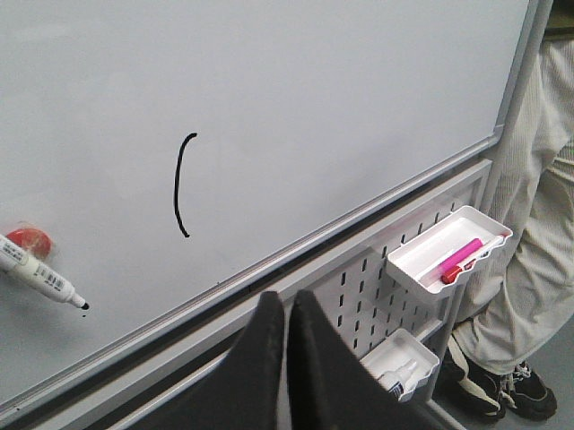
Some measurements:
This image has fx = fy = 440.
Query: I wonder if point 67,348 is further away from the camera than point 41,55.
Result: yes
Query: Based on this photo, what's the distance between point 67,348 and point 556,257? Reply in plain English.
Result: That's roughly 0.825 metres.
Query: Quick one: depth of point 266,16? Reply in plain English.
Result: About 0.314 metres.
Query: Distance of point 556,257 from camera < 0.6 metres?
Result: no
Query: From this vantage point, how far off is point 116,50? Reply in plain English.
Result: About 0.260 metres from the camera.
